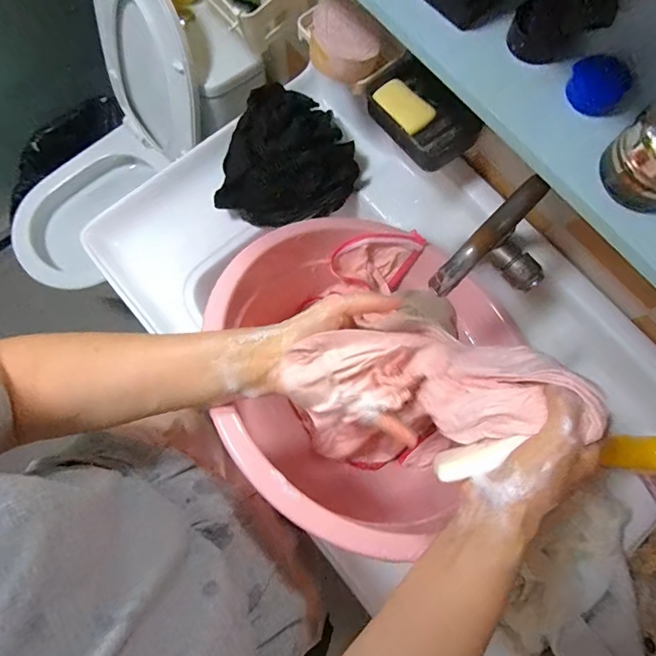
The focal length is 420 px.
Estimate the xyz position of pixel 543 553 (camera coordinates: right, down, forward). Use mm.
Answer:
(255, 267, 494)

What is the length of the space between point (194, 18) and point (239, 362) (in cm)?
84.8

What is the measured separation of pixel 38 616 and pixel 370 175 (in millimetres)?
626

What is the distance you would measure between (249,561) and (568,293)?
0.516m

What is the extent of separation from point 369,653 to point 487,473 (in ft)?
0.497

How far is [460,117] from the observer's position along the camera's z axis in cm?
52.1

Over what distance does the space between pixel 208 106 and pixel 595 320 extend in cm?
80.8

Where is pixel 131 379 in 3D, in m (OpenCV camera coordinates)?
(-0.160, 0.042, 0.340)

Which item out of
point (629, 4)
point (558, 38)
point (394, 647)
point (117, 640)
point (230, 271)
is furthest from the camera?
point (230, 271)

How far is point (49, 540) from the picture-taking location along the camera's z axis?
231mm

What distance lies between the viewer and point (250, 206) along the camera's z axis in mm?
612

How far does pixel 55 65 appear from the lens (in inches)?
45.09

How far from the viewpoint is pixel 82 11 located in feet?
3.399

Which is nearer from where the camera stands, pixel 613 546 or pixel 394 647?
pixel 394 647

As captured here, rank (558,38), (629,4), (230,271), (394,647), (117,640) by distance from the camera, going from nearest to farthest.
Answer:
(117,640) → (394,647) → (629,4) → (558,38) → (230,271)

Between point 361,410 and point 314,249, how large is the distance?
0.261 m

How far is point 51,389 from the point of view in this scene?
31.6 centimetres

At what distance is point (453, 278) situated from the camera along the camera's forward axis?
0.386 metres

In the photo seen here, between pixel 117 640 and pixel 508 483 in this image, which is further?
pixel 508 483

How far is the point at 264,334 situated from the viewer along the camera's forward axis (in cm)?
37.6

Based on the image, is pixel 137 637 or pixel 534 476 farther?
pixel 534 476

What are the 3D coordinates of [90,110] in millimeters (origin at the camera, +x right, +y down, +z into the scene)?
(-725, -663, 1274)

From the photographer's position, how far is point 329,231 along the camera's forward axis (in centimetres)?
56.1
